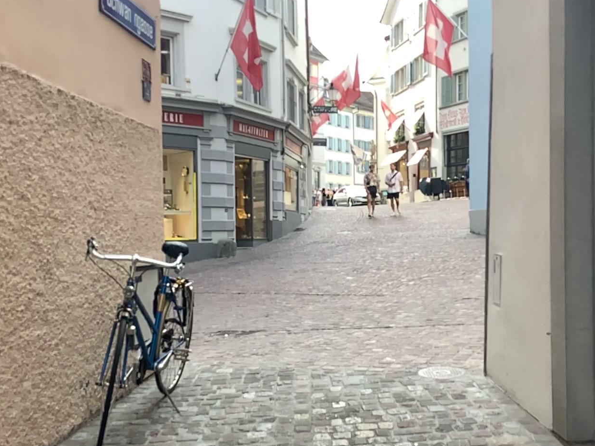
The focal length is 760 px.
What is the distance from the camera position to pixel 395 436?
3.73m

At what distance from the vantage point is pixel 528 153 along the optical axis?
13.0 ft

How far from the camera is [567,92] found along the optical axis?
3.42 m

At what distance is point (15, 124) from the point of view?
3447 mm

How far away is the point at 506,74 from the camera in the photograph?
435 cm

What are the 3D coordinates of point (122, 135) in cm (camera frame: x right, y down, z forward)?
(-108, -54, 474)

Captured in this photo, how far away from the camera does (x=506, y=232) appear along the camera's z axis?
14.2ft

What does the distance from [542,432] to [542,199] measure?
114cm

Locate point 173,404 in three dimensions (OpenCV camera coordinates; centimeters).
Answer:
(-73, 106, 444)

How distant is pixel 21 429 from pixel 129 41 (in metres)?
2.54

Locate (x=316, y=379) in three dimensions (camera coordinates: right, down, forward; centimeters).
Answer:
(12, 100, 482)

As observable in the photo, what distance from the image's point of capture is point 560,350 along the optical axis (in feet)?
11.5

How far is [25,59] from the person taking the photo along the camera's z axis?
11.7 feet

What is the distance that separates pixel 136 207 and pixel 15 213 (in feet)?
5.13

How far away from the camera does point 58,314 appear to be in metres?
3.81
